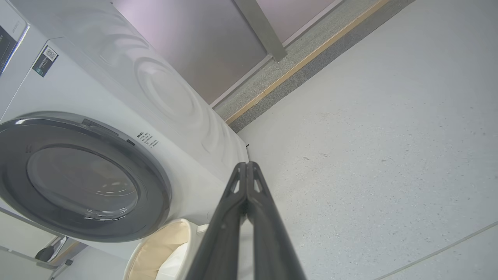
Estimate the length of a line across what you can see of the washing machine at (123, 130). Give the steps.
Physical span: about 89.2 cm
Endpoints: (123, 18), (123, 258)
Span in pixels = 258 - 18 = 240 px
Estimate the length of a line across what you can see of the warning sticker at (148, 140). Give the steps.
Physical span: about 4.5 cm
Endpoints: (140, 133), (155, 145)
Span in pixels = sqrt((155 - 140)^2 + (145 - 133)^2) = 19 px
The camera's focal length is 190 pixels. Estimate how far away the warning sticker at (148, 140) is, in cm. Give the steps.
Depth = focal length * physical span / span in pixels = 190 * 4.5 / 19 = 45.0 cm
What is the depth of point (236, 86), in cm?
130.4
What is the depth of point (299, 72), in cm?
107.3
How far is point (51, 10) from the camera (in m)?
0.401
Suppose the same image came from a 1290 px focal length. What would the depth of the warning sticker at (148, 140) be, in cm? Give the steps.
Depth = focal length * physical span / span in pixels = 1290 * 4.5 / 19 = 305.5 cm
